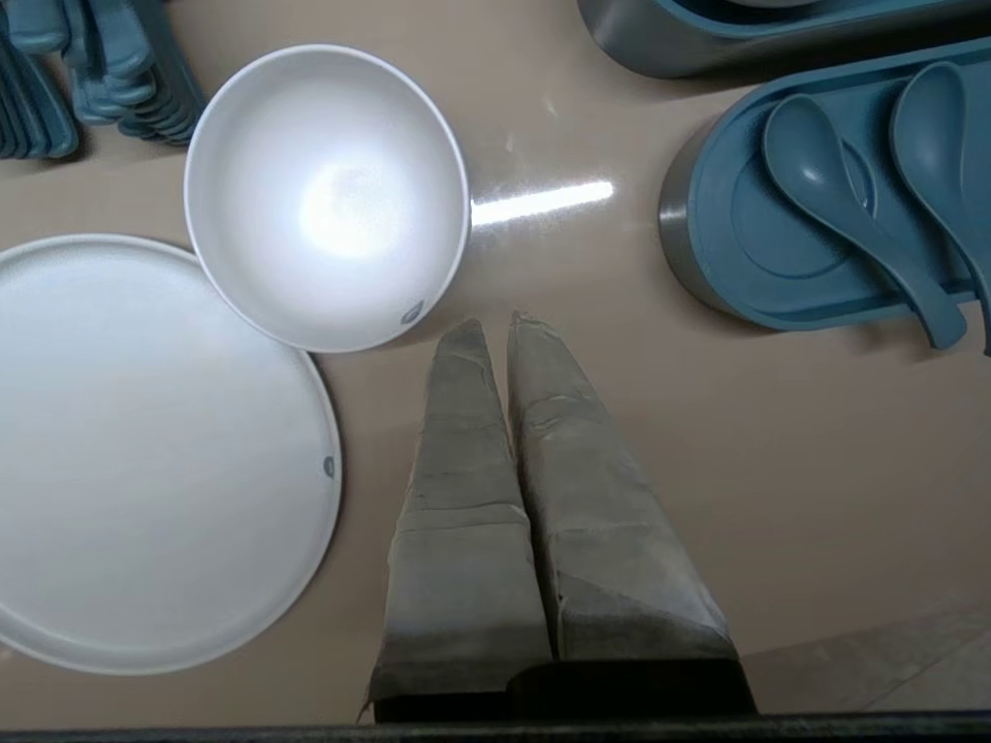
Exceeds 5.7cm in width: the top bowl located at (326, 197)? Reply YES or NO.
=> YES
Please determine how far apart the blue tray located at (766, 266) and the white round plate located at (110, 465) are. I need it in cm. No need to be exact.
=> Estimated: 37cm.
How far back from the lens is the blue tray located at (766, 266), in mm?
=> Around 345mm.
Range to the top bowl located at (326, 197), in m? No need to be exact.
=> About 0.32m from the camera.
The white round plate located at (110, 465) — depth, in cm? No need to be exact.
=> Somewhere near 38cm.
